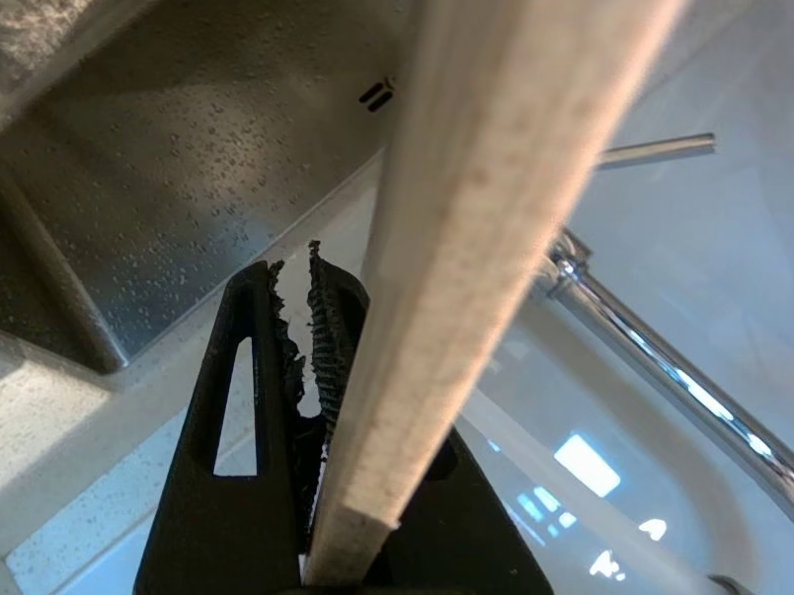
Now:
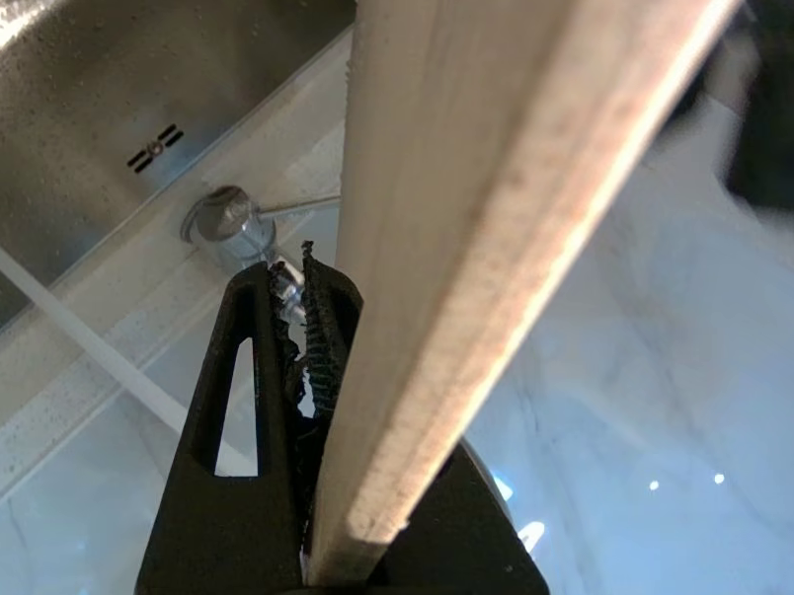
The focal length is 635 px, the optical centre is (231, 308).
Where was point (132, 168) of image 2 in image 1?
[365, 105]
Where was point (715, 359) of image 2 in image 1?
out of view
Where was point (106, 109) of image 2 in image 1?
[331, 31]
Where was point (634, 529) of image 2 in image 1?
out of view
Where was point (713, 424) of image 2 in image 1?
out of view
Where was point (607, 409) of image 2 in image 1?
out of view
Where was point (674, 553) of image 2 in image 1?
out of view
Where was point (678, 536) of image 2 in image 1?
out of view
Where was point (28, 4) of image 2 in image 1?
out of view
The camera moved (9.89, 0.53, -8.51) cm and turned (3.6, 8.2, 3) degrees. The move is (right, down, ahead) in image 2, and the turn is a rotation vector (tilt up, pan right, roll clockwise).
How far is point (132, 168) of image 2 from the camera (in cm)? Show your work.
Same point in image 1: (365, 105)
Lens distortion: small
Corrected for the turn = (365, 105) rotated by (-3.6, -8.2, -3) degrees = (261, 147)
Parallax in x = 261 - 132 = 129 px
Pixels from centre = 261 - 231 = 30 px
Depth = (focal length · move right - pixels from centre · move ahead) / parallax = (635 · 9.89 - 30 · (-8.51)) / 129 = (6280.15 - (-255.3)) / 129 = 6535.45 / 129 = 50.7 cm
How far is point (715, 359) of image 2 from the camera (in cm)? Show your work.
Same point in image 1: out of view, so can't triangulate
Estimated depth ≈ 51.4 cm
